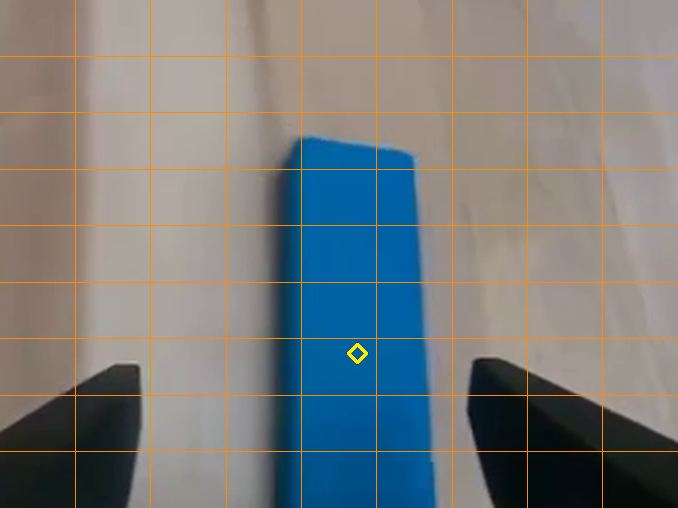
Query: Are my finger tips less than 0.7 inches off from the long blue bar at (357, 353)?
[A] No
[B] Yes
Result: A
